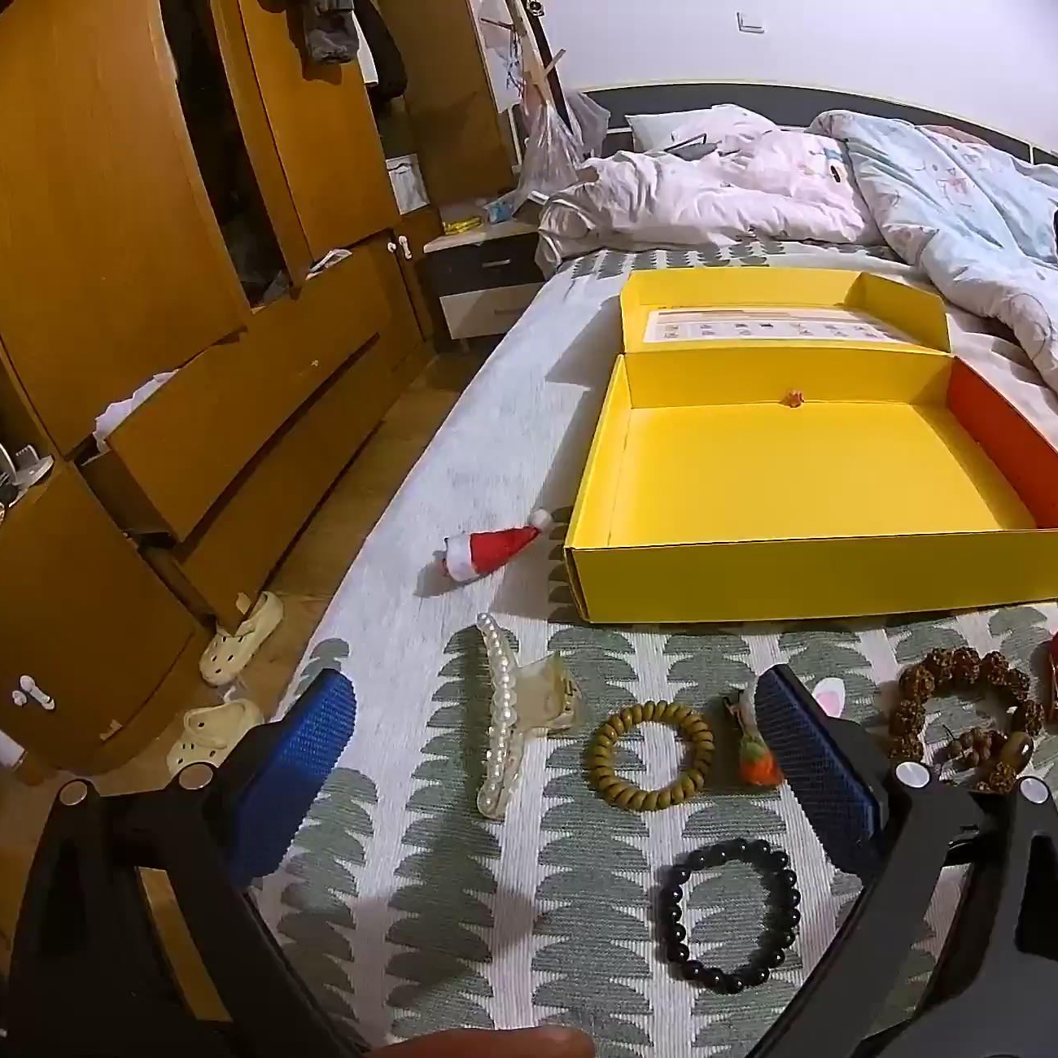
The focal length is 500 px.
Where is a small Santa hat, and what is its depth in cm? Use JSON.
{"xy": [472, 556], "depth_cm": 30.1}
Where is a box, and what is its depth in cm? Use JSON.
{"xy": [907, 490], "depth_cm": 28.5}
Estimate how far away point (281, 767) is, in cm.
7.2
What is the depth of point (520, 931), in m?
0.156
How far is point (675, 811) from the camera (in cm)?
19.3
